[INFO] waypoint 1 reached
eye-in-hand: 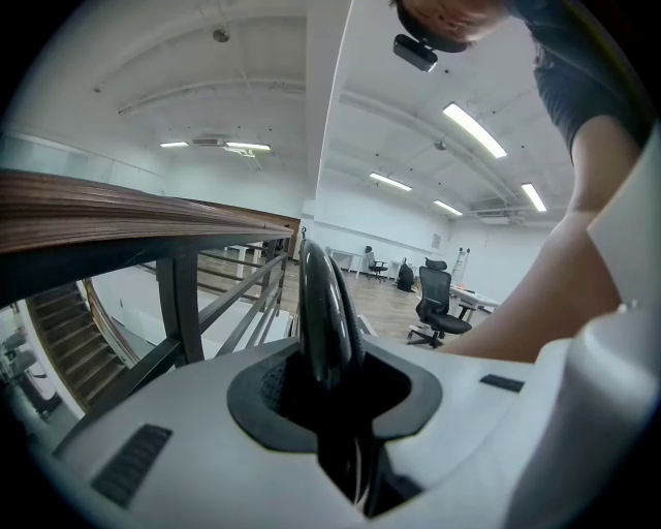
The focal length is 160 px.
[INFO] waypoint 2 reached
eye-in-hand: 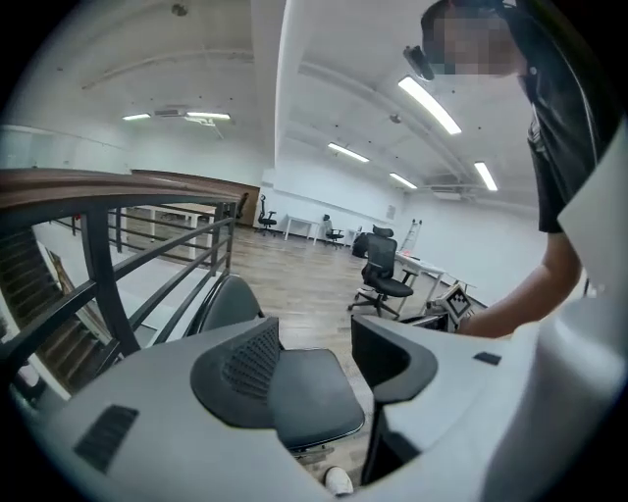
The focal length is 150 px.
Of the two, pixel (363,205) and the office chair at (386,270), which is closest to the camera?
the office chair at (386,270)
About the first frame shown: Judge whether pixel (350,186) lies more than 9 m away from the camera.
no
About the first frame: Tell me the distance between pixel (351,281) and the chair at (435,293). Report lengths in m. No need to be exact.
2.6 m
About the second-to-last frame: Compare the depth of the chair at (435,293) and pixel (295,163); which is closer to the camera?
the chair at (435,293)
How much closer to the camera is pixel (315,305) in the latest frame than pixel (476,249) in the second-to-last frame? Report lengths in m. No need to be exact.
2.7 m
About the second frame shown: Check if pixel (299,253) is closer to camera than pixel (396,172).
yes
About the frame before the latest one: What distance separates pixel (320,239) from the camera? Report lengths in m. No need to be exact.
5.2 m
